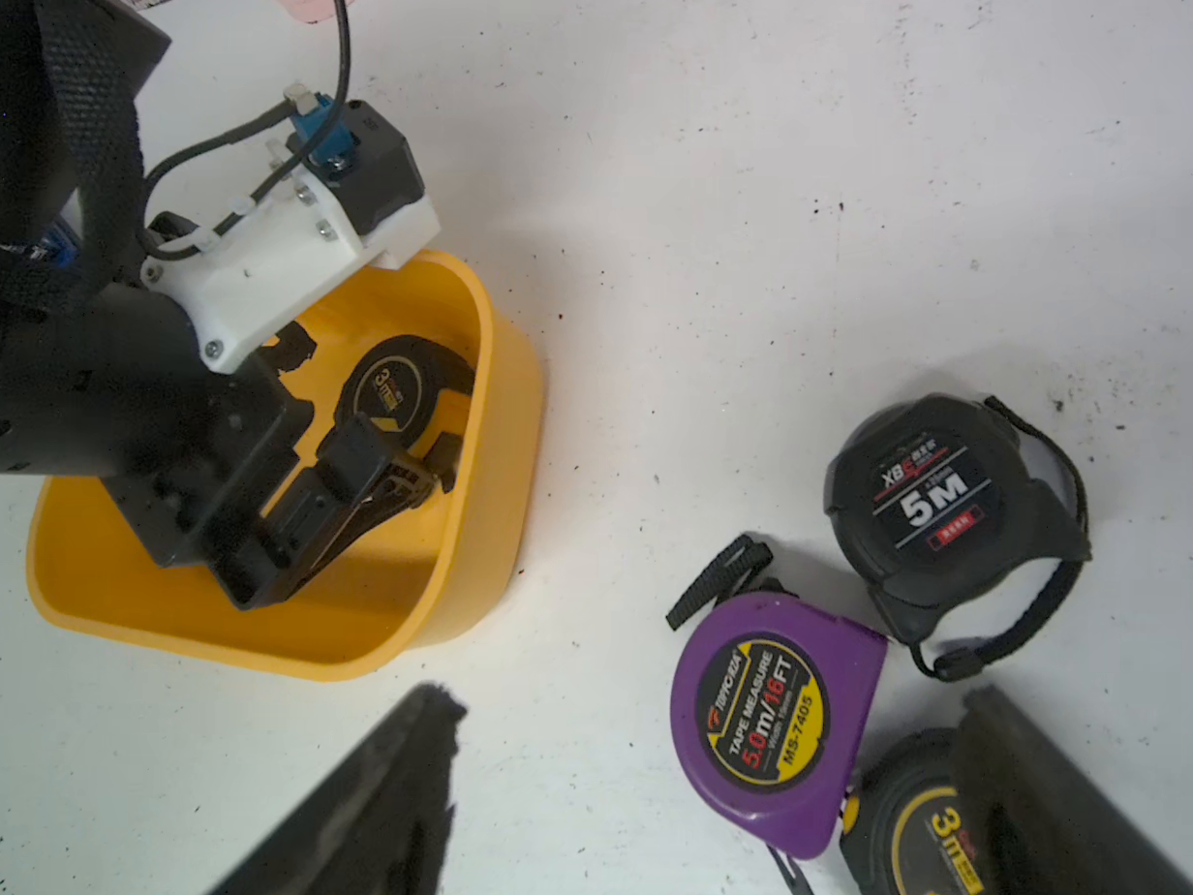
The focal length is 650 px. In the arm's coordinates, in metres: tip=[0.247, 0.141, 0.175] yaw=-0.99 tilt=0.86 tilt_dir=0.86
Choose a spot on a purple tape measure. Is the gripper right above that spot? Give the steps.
Purple tape measure: at (771, 720)
Spot straight below the gripper: (820, 661)
Error right in the image ≈ -0.017 m
Error up in the image ≈ -0.016 m
Image right, in the arm's axes = (cos(yaw), sin(yaw)) = (cos(-0.99), sin(-0.99)) = (0.549, -0.836)
Image up, in the arm's axes = (-sin(yaw), cos(yaw)) = (0.836, 0.549)
Move = error right × image right + error up × image up = -0.017 × (0.549, -0.836) + (-0.016) × (0.836, 0.549) = (-0.023, 0.005) m
Goal = tip + move = (0.247, 0.141) + (-0.023, 0.005) = (0.224, 0.146) m
Length of the move = √((-0.023)² + 0.005²) = 0.024 m
Lined up (within 0.02 m)? 0.024 ≥ 0.02, so no
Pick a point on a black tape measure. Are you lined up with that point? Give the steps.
Black tape measure: at (942, 509)
Spot straight below the gripper: (820, 661)
Error right in the image ≈ 0.044 m
Error up in the image ≈ 0.045 m
Image right, in the arm's axes = (cos(yaw), sin(yaw)) = (cos(-0.99), sin(-0.99)) = (0.549, -0.836)
Image up, in the arm's axes = (-sin(yaw), cos(yaw)) = (0.836, 0.549)
Move = error right × image right + error up × image up = 0.044 × (0.549, -0.836) + 0.045 × (0.836, 0.549) = (0.062, -0.012) m
Goal = tip + move = (0.247, 0.141) + (0.062, -0.012) = (0.309, 0.129) m
Length of the move = √(0.062² + (-0.012)²) = 0.063 m
Lined up (within 0.02 m)? 0.063 ≥ 0.02, so no
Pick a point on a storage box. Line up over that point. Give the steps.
Storage box: at (503, 478)
Spot straight below the gripper: (820, 661)
Error right in the image ≈ -0.127 m
Error up in the image ≈ 0.062 m
Image right, in the arm's axes = (cos(yaw), sin(yaw)) = (cos(-0.99), sin(-0.99)) = (0.549, -0.836)
Image up, in the arm's axes = (-sin(yaw), cos(yaw)) = (0.836, 0.549)
Move = error right × image right + error up × image up = -0.127 × (0.549, -0.836) + 0.062 × (0.836, 0.549) = (-0.018, 0.140) m
Goal = tip + move = (0.247, 0.141) + (-0.018, 0.140) = (0.229, 0.281) m
Length of the move = √((-0.018)² + 0.140²) = 0.141 m
Lined up already (within 0.02 m)? 0.141 ≥ 0.02, so no
